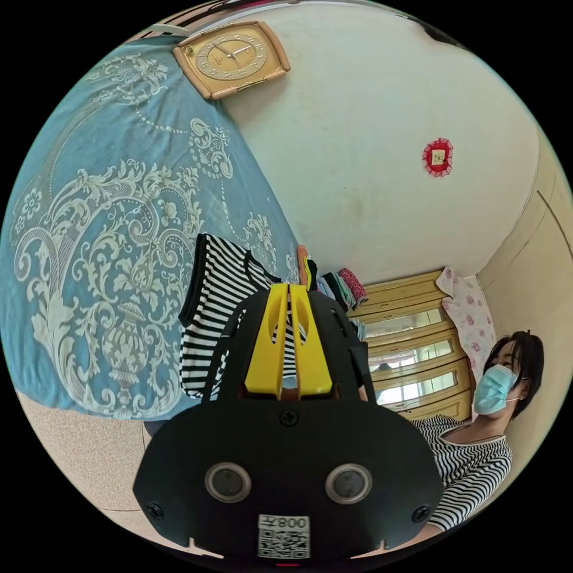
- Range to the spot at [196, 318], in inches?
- 13.0 in.
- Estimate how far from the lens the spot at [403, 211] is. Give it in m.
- 1.182 m.
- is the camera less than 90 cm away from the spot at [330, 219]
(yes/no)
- No.
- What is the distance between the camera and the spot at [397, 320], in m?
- 2.034 m.
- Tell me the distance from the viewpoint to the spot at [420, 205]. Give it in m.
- 1.094 m.
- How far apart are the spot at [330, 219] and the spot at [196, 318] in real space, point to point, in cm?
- 130.6 cm.
